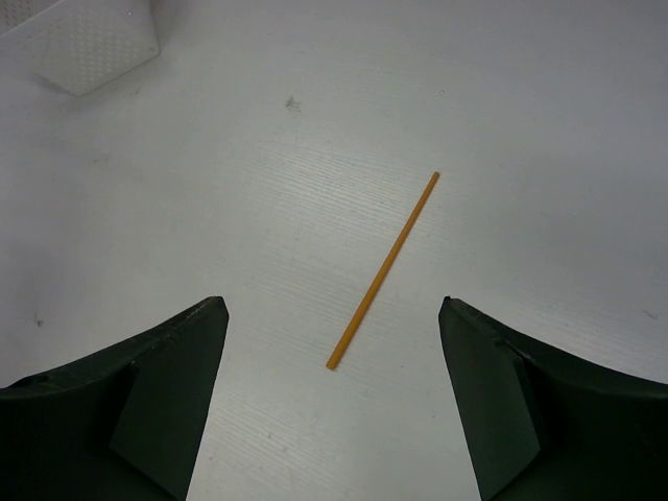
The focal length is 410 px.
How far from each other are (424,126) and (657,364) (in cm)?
24.8

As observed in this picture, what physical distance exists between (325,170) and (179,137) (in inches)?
6.63

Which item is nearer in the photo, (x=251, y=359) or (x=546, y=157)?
(x=546, y=157)

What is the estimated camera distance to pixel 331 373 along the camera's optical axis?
0.342m

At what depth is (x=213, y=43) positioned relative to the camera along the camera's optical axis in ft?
1.437

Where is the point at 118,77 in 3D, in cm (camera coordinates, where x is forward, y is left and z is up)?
(46.7, 24.3, 19.6)

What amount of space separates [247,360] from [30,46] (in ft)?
1.219

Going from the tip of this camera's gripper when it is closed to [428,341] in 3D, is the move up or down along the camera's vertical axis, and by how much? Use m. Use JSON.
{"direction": "down", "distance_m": 0.053}

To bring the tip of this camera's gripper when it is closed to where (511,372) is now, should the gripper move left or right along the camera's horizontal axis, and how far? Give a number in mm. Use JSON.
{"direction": "right", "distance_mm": 39}

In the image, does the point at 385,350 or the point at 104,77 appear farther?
the point at 104,77

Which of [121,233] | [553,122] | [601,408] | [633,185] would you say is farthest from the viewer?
[121,233]

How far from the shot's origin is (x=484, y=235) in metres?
0.328

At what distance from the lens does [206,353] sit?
126 millimetres

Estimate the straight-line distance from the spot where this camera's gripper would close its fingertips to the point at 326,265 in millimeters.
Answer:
211

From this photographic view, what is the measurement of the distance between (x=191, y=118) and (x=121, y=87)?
0.359ft

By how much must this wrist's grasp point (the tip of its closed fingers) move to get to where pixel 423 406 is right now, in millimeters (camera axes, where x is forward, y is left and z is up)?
(169, -72, -102)

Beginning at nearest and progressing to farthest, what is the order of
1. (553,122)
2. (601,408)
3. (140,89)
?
(601,408) → (553,122) → (140,89)

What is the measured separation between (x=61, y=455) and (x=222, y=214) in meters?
0.348

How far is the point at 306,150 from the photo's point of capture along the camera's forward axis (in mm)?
385

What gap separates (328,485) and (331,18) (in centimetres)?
42.5

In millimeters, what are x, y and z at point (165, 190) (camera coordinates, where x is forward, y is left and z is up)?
(421, 169, 60)

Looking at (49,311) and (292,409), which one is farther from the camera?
(49,311)

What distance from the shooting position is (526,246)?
1.043ft

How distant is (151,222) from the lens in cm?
41.9

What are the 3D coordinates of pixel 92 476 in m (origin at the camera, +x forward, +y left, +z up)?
(0.070, 0.041, -0.039)

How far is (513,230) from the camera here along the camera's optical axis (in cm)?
32.3

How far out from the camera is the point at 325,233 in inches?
14.38
